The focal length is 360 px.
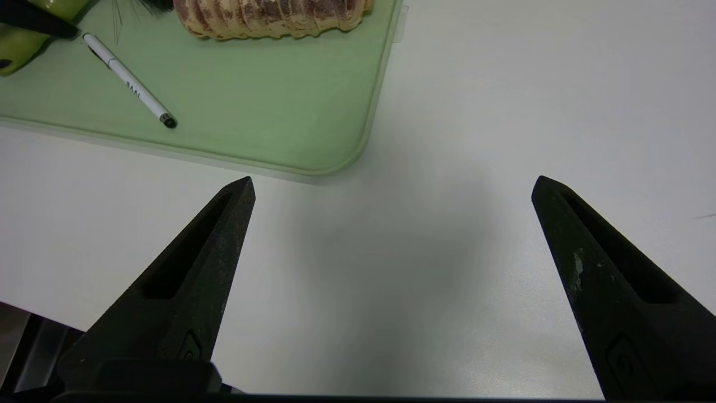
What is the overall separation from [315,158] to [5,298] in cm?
27.6

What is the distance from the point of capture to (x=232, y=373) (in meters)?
0.231

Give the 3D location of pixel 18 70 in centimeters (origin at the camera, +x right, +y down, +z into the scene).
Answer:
(-31.9, -12.4, 33.6)

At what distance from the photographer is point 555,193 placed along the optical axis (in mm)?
101

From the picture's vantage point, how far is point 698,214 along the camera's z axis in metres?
0.192

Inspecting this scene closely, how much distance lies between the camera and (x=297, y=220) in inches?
9.56

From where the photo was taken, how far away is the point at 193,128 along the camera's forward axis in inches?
10.89

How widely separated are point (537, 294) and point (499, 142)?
0.092 meters

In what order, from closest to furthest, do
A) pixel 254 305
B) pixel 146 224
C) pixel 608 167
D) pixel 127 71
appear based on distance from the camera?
1. pixel 608 167
2. pixel 254 305
3. pixel 146 224
4. pixel 127 71

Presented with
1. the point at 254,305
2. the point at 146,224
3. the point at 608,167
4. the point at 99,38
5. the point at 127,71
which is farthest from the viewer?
the point at 99,38

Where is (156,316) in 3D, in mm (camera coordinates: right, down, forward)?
(-39, 21, 68)

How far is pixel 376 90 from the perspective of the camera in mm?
248

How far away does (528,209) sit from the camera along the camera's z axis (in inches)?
8.34

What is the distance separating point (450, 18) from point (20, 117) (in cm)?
37.7

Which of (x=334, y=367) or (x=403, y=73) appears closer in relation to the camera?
(x=334, y=367)

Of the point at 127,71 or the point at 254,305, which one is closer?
the point at 254,305

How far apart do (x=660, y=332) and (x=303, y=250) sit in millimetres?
197

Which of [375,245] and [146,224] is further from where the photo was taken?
[146,224]

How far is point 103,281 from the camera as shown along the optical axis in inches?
10.57

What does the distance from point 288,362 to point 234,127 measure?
16.9 cm

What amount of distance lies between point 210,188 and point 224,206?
17.4 cm

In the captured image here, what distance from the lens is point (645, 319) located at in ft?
0.215

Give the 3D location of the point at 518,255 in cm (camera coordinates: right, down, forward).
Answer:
(9.0, 3.0, 20.8)
